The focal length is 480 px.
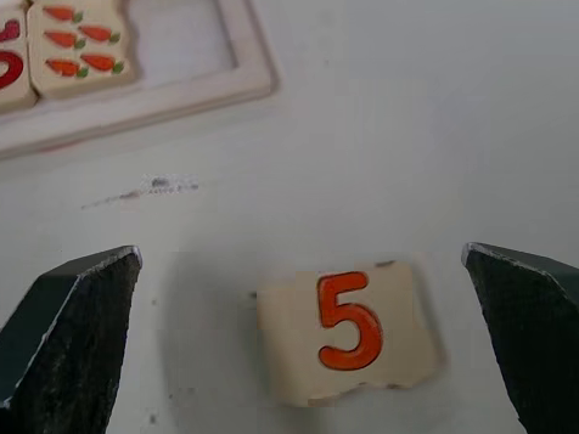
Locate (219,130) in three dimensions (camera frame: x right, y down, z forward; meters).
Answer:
(-0.019, -0.023, 0.129)

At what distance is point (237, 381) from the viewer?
102 mm

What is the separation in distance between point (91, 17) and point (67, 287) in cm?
10.2

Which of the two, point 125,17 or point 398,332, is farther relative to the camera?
point 125,17

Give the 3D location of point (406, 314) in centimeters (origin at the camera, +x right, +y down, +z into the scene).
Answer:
(2.6, 2.2, 10.6)

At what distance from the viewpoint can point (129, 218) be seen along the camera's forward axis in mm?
117

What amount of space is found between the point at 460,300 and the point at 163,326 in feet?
0.221

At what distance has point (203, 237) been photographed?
0.116m

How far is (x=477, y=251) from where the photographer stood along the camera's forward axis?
0.335ft

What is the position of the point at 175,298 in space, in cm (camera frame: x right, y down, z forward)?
(-2.6, 1.9, 10.9)

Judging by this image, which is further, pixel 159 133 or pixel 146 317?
pixel 159 133

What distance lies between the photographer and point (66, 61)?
13.1cm

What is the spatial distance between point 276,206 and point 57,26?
0.086 metres

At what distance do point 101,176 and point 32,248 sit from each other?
2.5 cm

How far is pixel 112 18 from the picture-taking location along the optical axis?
0.139 m

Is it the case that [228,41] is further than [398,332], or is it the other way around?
[228,41]

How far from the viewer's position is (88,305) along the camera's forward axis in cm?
7.3

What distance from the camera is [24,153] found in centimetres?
12.5

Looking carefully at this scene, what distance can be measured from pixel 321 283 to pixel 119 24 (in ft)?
0.317

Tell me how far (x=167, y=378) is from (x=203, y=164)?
0.178 feet

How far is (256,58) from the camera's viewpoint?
137mm
